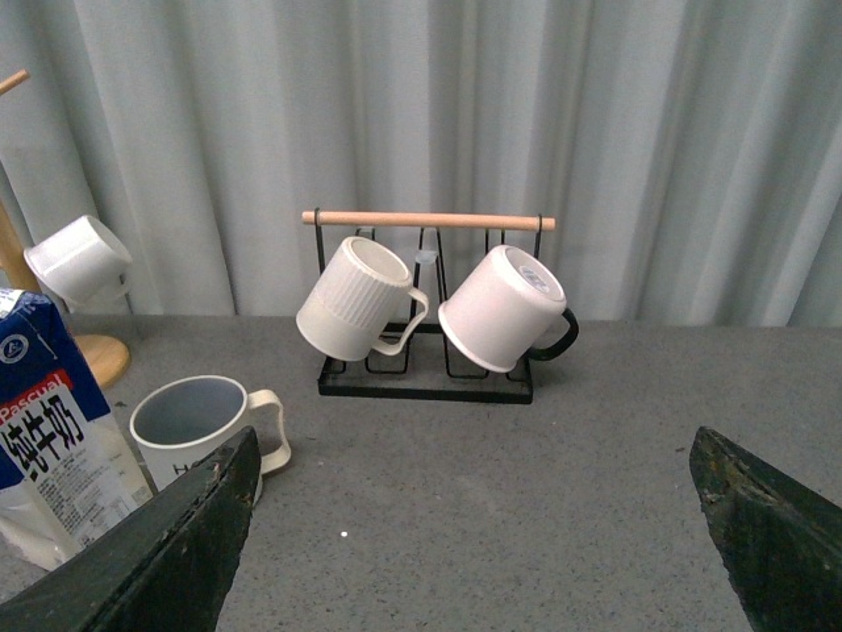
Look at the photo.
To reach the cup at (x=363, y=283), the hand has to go left.
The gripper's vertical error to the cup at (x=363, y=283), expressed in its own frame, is 13.5 cm down.
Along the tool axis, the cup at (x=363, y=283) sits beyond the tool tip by 34.6 cm.
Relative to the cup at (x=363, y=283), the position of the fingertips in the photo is lower.
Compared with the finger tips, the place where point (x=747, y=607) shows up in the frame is lower.
